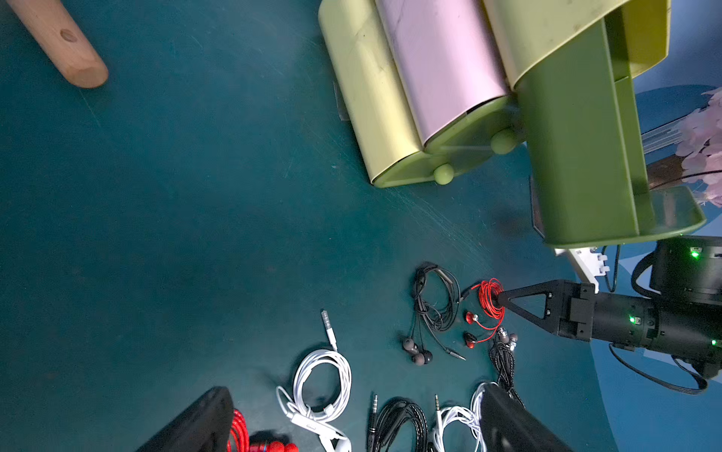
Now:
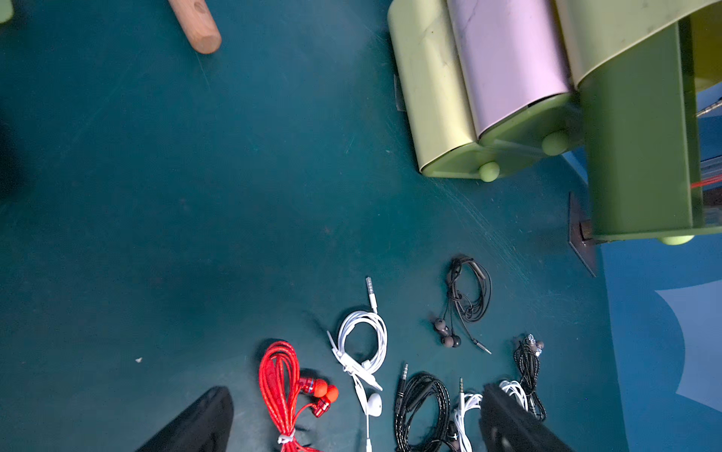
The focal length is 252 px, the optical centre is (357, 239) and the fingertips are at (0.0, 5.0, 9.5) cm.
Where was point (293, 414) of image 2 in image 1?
out of view
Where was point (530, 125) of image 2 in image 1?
[474, 129]
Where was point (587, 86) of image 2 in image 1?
[523, 88]
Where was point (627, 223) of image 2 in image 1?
[576, 232]
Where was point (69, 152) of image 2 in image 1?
out of view
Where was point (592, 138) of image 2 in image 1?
[533, 145]
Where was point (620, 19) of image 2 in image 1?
[546, 17]
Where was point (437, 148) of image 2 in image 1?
[384, 160]
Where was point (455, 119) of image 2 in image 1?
[399, 127]
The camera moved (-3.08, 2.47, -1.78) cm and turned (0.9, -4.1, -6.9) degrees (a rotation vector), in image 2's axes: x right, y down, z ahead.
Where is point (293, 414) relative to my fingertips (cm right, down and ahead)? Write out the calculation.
In image 1: out of view, so can't triangulate
Depth by eye ≈ 17.2 cm
Right of the camera ≈ -4.3 cm
Down from the camera ≈ 11.1 cm
From the fingertips = (right, down, depth) - fingertips = (-4.3, 11.1, 17.2) - (0.0, 5.0, 9.5) = (-4.3, 6.1, 7.7) cm
Between the fingers? no
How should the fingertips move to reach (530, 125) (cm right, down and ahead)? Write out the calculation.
In image 1: (474, 129)
Lens distortion: small
With the camera's turn undone = (474, 129) rotated by (-0.9, 4.1, 6.9) degrees = (509, 146)
Disparity in x = 509 - 530 = -21 px
Pixels from centre = 509 - 357 = 152 px
Depth = (focal length · move right - pixels from centre · move ahead) / disparity = (252 · (-3.08) - 152 · (-1.78)) / (-21) = (-776.16 - (-270.56)) / (-21) = -505.6 / (-21) = 24.1 cm
Right of the camera ≈ 16.6 cm
Down from the camera ≈ -10.2 cm
From the fingertips = (right, down, depth) - fingertips = (16.6, -10.2, 24.1) - (0.0, 5.0, 9.5) = (16.6, -15.2, 14.6) cm
Between the fingers? no
